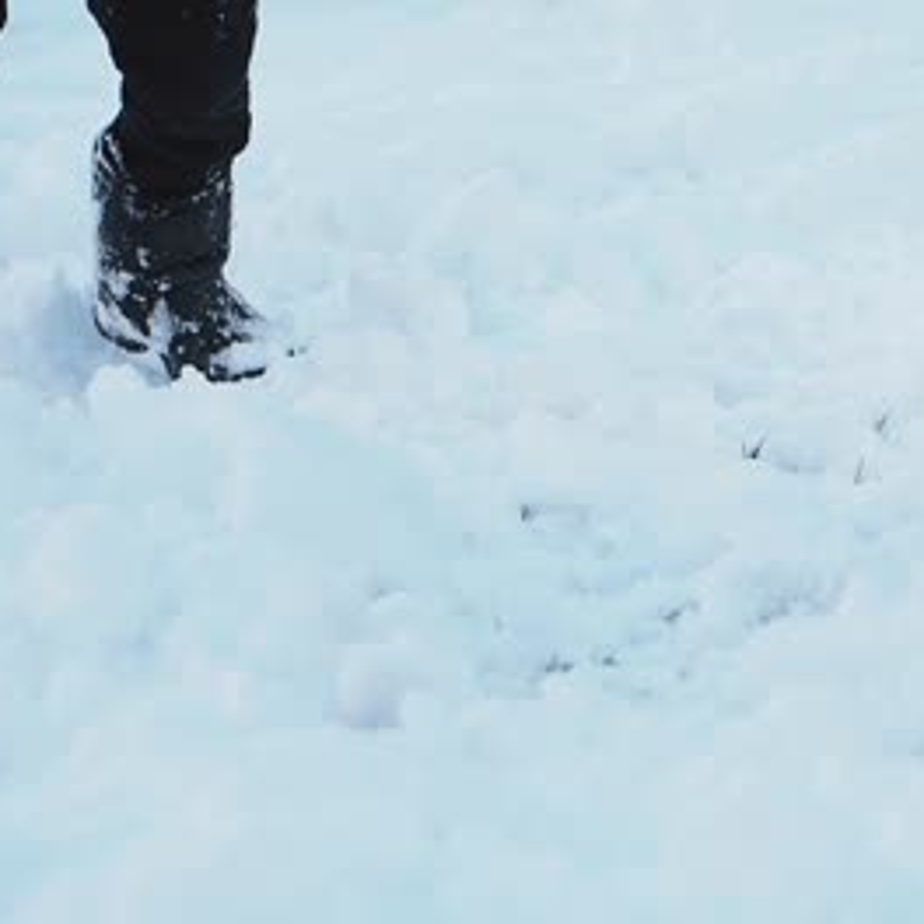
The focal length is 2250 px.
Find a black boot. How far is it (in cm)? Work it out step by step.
Pixel: (173, 278)
Edges: (99, 141), (229, 379)
Size in pixels = sqrt((229 - 99)^2 + (379 - 141)^2) = 271 px
Real size ≈ 27.0 cm
Depth = focal length * real size / size in pixels = 2250 * 27.0 / 271 = 224.2 cm
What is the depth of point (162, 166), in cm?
220.3
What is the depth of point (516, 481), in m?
2.059
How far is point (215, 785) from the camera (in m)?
1.639
